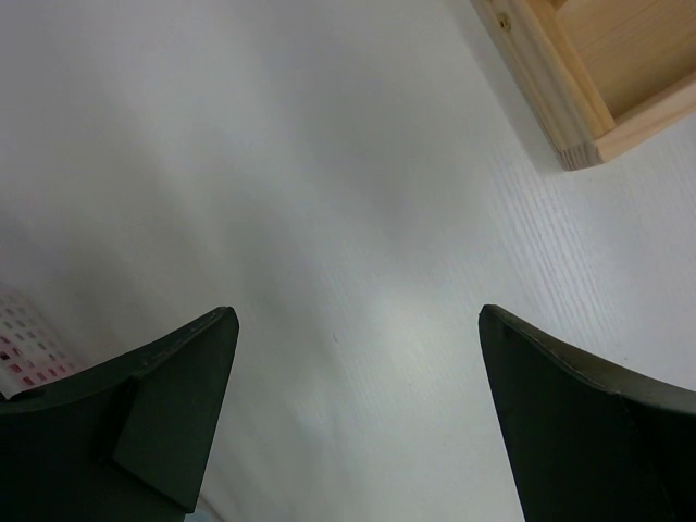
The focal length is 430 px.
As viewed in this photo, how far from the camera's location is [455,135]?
0.989 ft

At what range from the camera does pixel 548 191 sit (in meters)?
0.30

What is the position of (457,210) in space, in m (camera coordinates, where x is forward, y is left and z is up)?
(0.307, -0.075, 0.037)

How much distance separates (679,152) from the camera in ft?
0.98

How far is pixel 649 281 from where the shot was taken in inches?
12.16

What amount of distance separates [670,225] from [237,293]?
12.62 inches

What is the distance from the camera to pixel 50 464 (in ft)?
0.20

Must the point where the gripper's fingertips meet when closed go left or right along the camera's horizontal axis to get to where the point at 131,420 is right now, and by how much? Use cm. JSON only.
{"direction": "left", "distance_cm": 4.4}

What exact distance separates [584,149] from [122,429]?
10.98 inches

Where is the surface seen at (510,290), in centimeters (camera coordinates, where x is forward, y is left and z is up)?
(31.2, -11.6, -2.2)

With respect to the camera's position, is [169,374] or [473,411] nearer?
[169,374]

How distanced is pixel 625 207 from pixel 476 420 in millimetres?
192

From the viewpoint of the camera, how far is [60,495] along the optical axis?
0.07 m

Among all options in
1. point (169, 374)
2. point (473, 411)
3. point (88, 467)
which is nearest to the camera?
point (88, 467)

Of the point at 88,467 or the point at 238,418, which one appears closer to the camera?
the point at 88,467

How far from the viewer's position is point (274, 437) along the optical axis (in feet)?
1.08

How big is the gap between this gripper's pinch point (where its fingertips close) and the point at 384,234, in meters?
0.17

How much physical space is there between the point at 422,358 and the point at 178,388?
0.787ft

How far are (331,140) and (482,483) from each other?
0.29 meters

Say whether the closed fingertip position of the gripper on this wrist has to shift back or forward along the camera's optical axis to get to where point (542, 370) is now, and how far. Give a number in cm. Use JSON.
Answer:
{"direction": "back", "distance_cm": 5.2}

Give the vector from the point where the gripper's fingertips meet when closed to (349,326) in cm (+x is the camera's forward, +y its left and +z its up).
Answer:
(17.0, 0.4, -3.0)

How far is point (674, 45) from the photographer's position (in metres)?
0.29

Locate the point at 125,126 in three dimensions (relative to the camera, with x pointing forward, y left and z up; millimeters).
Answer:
(307, 167, 98)

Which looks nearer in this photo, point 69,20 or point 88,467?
point 88,467

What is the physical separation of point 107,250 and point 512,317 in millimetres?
302

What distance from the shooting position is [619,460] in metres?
0.07

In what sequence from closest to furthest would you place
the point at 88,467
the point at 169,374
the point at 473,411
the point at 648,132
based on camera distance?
the point at 88,467
the point at 169,374
the point at 648,132
the point at 473,411
